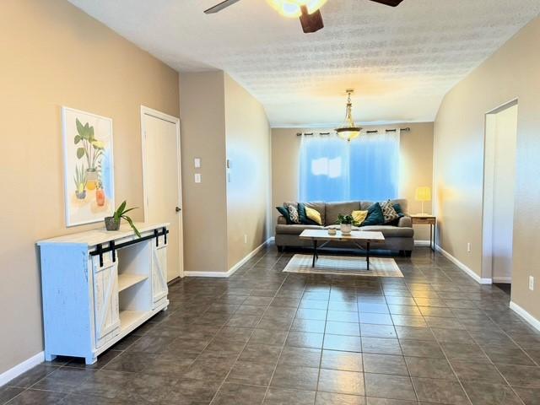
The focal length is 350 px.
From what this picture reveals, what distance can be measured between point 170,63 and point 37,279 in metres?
2.83

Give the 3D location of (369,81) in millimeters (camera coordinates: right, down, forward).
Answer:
(1391, -1699, 4887)

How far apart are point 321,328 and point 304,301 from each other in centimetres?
67

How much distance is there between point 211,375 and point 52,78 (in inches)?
93.7

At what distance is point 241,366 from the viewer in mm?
2367

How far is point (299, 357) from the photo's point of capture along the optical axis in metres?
2.48

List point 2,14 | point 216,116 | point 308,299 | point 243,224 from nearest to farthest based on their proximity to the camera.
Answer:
1. point 2,14
2. point 308,299
3. point 216,116
4. point 243,224

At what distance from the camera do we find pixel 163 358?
250 centimetres

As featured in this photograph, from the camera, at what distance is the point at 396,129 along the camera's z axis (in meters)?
6.81

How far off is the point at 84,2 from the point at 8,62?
86cm

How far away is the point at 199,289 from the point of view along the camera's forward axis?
4.07m

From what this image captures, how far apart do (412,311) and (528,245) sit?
1.17 meters

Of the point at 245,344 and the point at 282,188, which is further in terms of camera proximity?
the point at 282,188

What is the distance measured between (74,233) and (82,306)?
640mm

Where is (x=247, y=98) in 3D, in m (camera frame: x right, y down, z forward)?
(-0.35, -1.64, 5.49)

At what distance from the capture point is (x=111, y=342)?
2.59m

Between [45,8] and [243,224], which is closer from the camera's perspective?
[45,8]

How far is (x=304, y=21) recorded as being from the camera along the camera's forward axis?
7.45 ft

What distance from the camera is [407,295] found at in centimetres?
380

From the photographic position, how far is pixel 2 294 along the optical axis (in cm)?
218

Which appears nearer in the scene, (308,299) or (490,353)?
(490,353)

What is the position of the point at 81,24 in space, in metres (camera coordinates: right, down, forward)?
(-1.53, -1.45, 2.83)

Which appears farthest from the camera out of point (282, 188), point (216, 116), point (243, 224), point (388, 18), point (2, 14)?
point (282, 188)
